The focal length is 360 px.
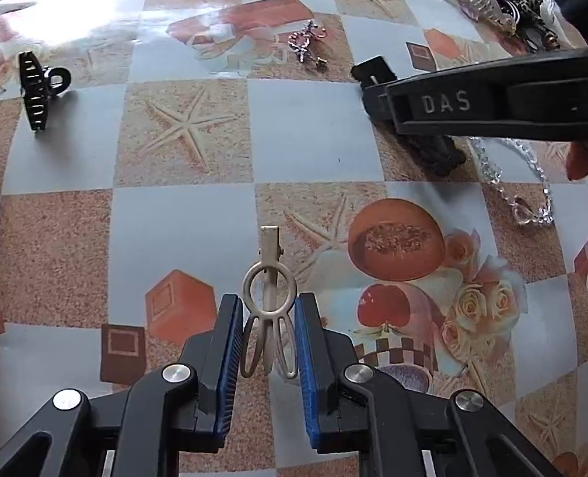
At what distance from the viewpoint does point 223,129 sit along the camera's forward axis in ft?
0.554

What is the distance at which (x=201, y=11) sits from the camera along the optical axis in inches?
7.48

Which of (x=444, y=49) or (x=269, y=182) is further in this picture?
(x=444, y=49)

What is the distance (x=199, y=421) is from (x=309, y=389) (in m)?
0.025

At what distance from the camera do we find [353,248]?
0.164 m

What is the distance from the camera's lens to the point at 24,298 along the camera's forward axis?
5.03 inches

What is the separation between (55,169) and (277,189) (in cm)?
11.2

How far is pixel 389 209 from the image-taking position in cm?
17.4

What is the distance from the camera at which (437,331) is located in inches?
6.34

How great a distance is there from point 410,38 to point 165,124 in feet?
0.588

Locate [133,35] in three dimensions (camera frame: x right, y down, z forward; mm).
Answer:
(-96, -122, 176)

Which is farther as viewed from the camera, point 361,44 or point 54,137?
point 361,44

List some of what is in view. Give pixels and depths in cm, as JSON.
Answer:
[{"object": "beige clip", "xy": [269, 281], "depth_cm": 13.2}]

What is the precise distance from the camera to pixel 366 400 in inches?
2.82

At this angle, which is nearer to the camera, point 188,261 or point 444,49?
point 188,261

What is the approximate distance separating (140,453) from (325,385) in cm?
4.1

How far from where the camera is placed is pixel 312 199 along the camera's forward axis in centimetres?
16.7

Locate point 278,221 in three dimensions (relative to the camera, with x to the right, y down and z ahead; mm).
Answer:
(-7, -8, 161)
